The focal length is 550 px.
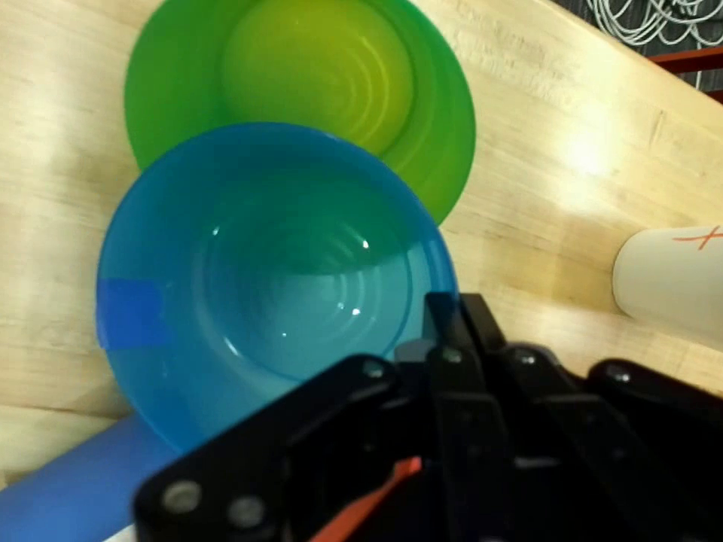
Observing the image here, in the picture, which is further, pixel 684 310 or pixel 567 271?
pixel 567 271

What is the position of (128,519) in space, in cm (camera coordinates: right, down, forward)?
(-3.2, 3.4, 7.6)

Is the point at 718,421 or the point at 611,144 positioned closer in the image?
the point at 718,421

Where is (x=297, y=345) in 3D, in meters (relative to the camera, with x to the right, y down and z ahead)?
(-0.024, 0.028, 0.204)

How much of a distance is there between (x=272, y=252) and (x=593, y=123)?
22.0 cm

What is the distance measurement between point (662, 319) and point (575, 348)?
50mm

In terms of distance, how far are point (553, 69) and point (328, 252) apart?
7.34 inches

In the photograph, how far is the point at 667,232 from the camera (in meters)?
0.325

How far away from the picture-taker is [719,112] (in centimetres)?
36.0

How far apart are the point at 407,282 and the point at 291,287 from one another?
43 mm

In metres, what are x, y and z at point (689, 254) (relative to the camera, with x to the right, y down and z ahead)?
(0.175, -0.009, 0.297)

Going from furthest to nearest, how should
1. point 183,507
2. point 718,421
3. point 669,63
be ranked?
point 669,63 > point 718,421 > point 183,507

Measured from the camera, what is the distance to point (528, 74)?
0.978 ft

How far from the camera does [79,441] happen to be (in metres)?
0.235

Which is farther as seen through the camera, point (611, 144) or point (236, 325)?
point (611, 144)

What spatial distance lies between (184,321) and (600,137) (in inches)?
10.17

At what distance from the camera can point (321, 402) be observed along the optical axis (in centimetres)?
10.6

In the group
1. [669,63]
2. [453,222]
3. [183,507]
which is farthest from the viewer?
[669,63]

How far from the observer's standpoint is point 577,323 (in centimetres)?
33.6

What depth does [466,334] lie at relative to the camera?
0.140 meters

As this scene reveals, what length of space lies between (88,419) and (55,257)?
7.1cm

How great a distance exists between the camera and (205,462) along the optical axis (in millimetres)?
89

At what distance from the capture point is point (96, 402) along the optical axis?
0.236 meters
